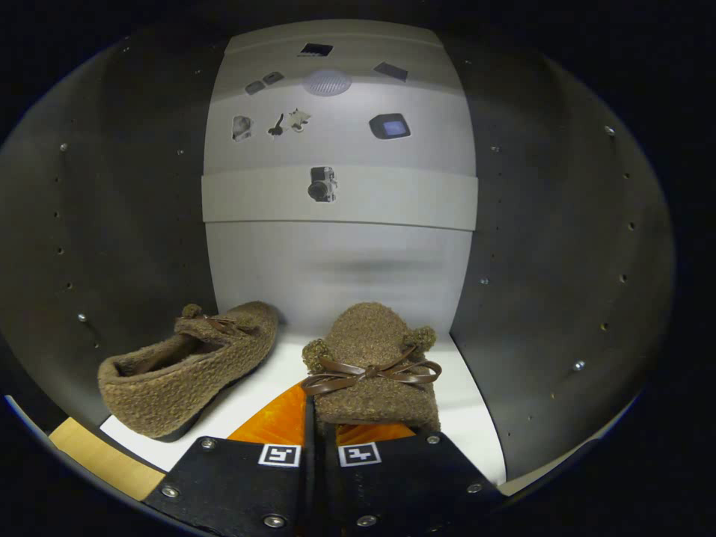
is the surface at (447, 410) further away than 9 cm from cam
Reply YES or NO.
YES.
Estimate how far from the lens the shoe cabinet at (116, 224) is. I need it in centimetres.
Somewhere near 12.8 cm.
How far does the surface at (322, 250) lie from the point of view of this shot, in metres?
Looks like 0.274 m.
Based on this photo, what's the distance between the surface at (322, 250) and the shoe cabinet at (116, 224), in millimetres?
roughly 219 mm
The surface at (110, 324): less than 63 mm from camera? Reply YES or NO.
NO.
